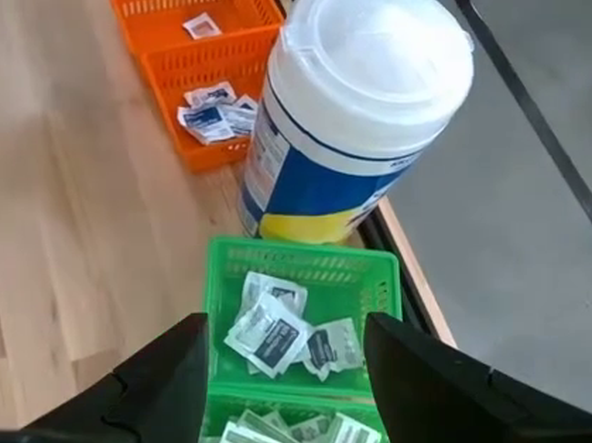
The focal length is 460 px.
Input: How far is the green plastic basket @ 346,274 from the end of the gripper fingers, in inches?
Output: 11.5 inches
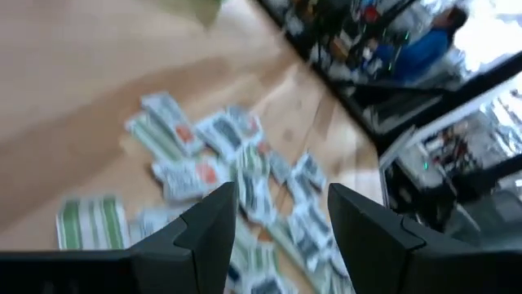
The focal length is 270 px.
Input: How far is the white packet @ 160,105 from the end of the gripper fingers, in inches?
Output: 6.5 inches
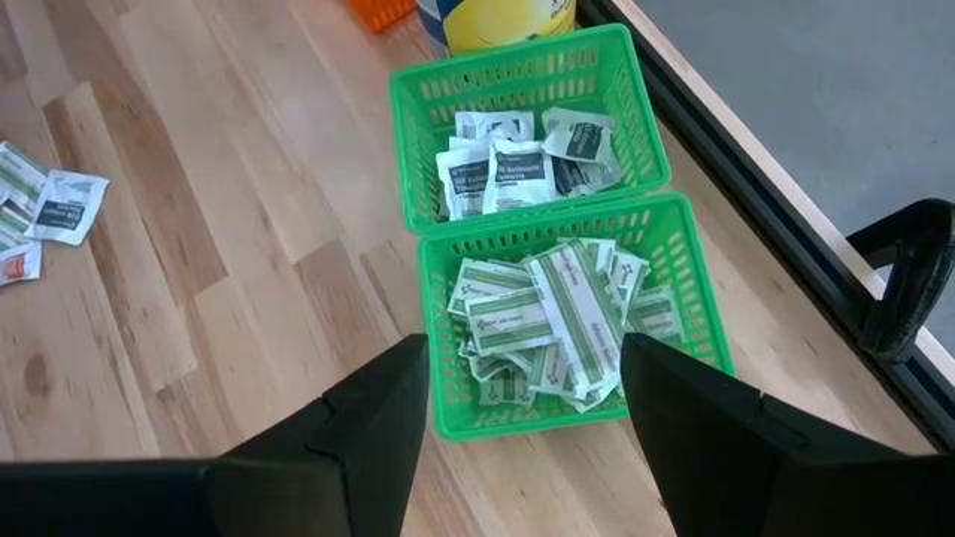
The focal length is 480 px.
Input: How far is the white printed packet @ 75,191 from the end of the gripper fingers, in inches?
Output: 17.0 inches
